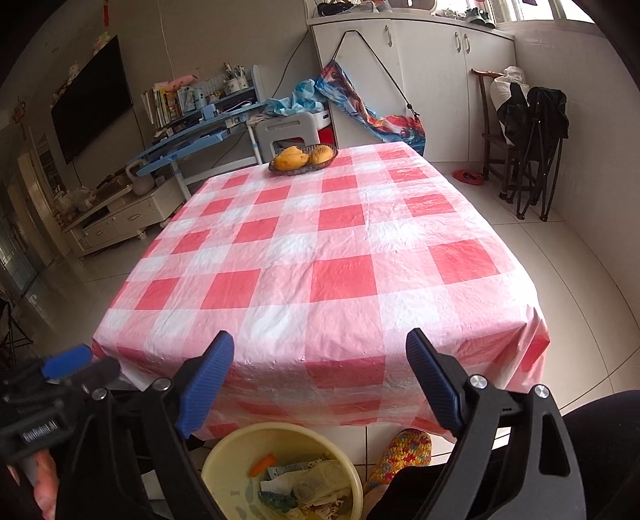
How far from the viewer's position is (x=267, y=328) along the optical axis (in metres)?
0.19

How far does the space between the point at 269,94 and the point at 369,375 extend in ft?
5.09

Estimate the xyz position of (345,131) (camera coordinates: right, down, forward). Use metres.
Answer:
(0.135, -0.717, 1.131)

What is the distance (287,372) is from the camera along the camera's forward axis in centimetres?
16.8

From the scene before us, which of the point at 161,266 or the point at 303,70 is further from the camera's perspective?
the point at 303,70

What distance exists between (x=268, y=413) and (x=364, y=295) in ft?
0.69

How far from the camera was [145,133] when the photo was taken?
1.28 meters

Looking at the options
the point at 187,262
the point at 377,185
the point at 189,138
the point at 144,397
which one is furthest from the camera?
the point at 189,138

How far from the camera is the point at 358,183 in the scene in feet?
1.19

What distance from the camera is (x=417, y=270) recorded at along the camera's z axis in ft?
0.66

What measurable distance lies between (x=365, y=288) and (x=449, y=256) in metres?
0.09

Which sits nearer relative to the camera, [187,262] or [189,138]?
[187,262]

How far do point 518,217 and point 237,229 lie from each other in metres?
1.20

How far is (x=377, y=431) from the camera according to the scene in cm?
44.4

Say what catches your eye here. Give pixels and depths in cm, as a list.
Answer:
- fruit basket [301, 158]: 44.3 cm
- knitted slipper [400, 448]: 35.7 cm
- bin [216, 452]: 24.4 cm
- orange peel [262, 463]: 32.8 cm

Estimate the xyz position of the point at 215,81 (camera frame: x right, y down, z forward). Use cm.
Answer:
(-63.8, -115.6, 108.1)

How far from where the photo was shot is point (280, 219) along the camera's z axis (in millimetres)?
322

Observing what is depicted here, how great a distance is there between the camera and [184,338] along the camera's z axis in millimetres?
193
